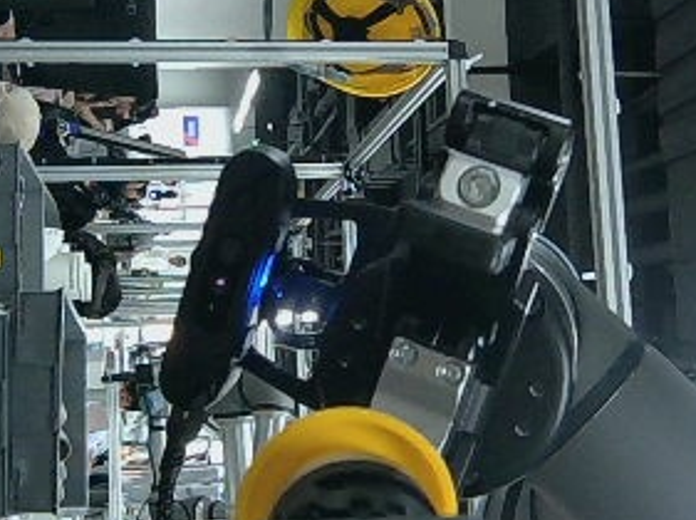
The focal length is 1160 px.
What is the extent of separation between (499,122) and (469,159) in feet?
0.041

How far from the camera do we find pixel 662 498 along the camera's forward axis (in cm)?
42.5

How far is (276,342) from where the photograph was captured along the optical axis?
369 millimetres

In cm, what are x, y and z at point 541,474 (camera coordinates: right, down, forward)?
(7.3, 8.1, 44.2)

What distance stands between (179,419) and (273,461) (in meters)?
0.148

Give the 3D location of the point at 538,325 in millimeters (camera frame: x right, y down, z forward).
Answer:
(52, 18, 319)

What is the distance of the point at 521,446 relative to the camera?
0.309m

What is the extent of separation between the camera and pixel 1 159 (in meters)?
2.347

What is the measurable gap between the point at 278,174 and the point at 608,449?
0.569ft

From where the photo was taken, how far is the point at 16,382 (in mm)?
2046

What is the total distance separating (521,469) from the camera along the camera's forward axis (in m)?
0.306

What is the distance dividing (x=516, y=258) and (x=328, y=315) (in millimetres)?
58

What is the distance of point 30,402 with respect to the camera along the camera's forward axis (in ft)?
6.715

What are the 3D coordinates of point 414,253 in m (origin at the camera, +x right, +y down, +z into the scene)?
(0.018, -0.002, 0.308)

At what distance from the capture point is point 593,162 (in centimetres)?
145.3

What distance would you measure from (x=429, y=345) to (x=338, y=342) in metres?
0.029

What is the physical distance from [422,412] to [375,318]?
30 millimetres

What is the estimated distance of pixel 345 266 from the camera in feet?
1.109
